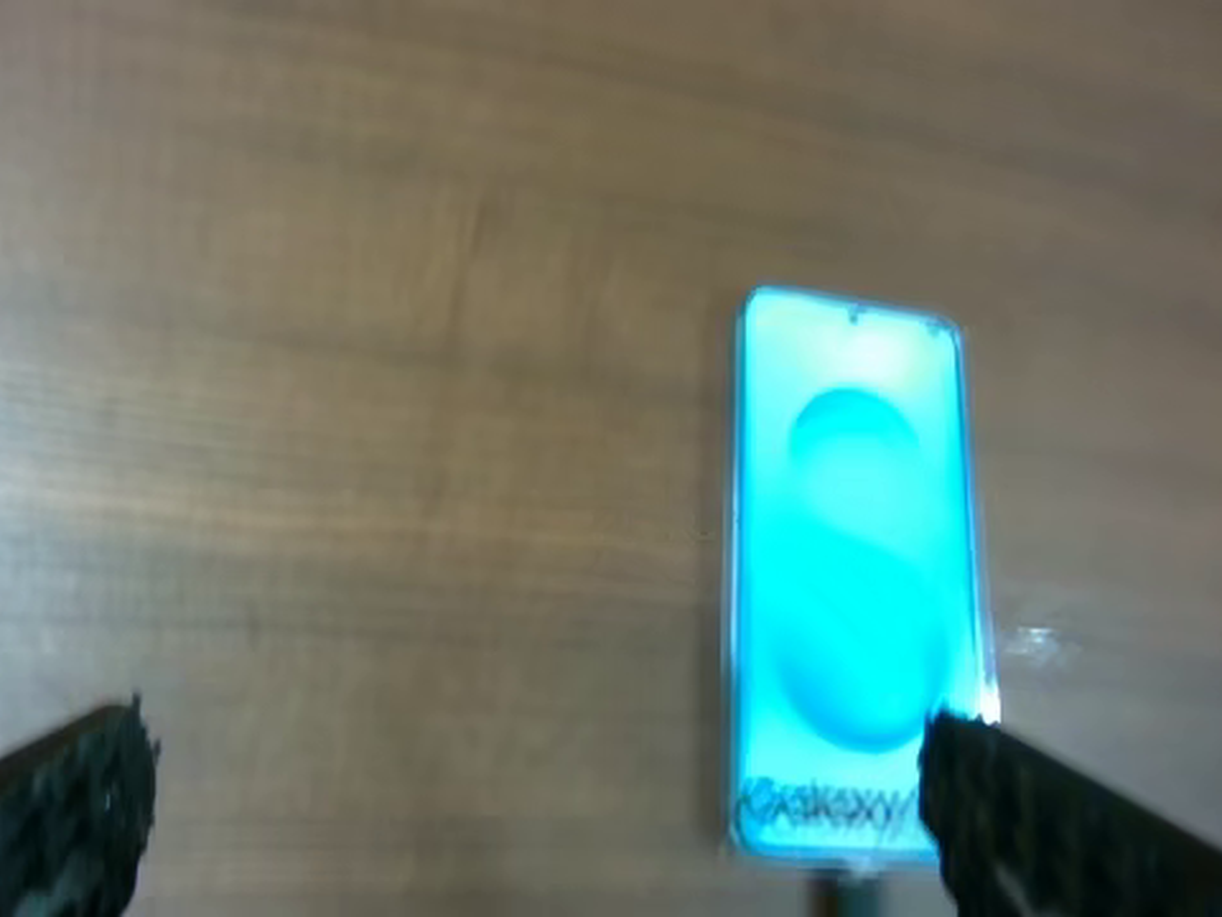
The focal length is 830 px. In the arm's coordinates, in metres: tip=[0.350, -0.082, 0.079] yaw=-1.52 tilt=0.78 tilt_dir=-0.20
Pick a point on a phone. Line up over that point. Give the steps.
Phone: pixel (861, 645)
Where the gripper would land: (448, 734)
Gap right in the image ≈ 0.099 m
Gap up in the image ≈ 0.021 m
Image right, in the arm's axes = (cos(yaw), sin(yaw)) = (cos(-1.52), sin(-1.52)) = (0.051, -0.999)
Image up, in the arm's axes = (-sin(yaw), cos(yaw)) = (0.999, 0.051)
Move = gap right × image right + gap up × image up = 0.099 × (0.051, -0.999) + 0.021 × (0.999, 0.051) = (0.026, -0.098) m
Target = tip + move = (0.350, -0.082) + (0.026, -0.098) = (0.376, -0.180) m
Distance to move = √(0.026² + (-0.098)²) = 0.101 m
Lined up before the move (within 0.02 m)? 0.101 ≥ 0.02, so no
